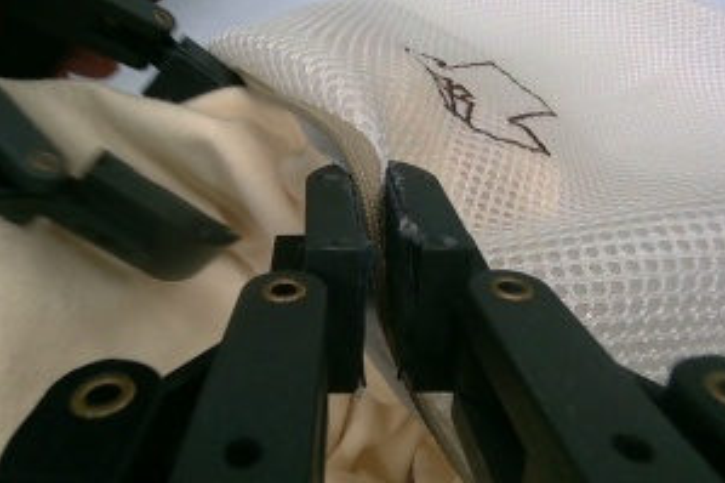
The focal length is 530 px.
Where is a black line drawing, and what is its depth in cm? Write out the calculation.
Position in the image: (483, 98)
Edge pixels: (428, 53), (545, 145)
Span in the image = √((545 − 428)² + (145 − 53)²) = 149 px
Actual span ≈ 7.6 cm
Depth = focal length × actual span / span in the image = 530 × 7.6 / 149 = 27.0 cm
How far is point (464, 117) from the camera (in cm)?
24.2
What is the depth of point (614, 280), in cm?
13.0
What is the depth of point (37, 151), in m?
0.097
